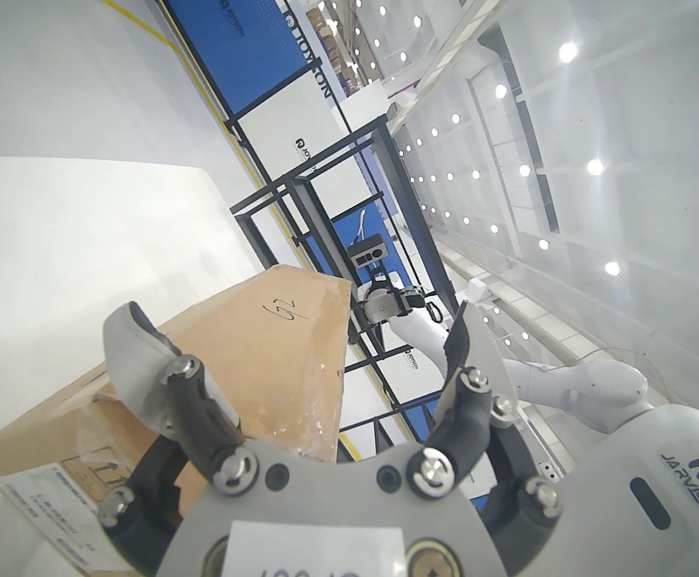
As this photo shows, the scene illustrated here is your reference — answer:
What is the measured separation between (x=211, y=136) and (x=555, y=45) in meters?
4.780

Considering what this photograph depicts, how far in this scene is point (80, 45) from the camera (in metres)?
1.210

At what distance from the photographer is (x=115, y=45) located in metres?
1.497

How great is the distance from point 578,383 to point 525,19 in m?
5.547

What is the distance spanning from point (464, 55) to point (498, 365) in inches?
253.79

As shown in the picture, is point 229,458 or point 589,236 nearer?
point 229,458

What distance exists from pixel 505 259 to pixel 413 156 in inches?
126.16

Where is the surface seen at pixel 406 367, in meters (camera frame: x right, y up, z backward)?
(0.951, -0.973, -3.425)

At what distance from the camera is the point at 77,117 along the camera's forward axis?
3.527 feet

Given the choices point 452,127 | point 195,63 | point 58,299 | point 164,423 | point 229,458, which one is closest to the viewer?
point 229,458

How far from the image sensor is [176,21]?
2339mm

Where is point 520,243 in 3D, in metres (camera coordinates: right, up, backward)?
(4.078, 1.094, -5.596)

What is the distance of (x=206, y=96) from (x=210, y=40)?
537mm

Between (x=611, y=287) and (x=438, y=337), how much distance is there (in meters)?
5.966

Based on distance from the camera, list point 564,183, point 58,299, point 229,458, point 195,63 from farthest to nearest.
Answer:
point 564,183 → point 195,63 → point 58,299 → point 229,458

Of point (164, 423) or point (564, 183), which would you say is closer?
point (164, 423)

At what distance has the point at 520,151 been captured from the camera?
14.895ft

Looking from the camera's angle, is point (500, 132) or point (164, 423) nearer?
point (164, 423)

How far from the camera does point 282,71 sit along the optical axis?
2445mm

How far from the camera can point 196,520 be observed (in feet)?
0.170

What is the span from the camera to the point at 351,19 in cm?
443.3

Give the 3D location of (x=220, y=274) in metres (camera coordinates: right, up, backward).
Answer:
(-0.235, 0.039, -0.537)

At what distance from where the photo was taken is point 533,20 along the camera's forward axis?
3.272 m
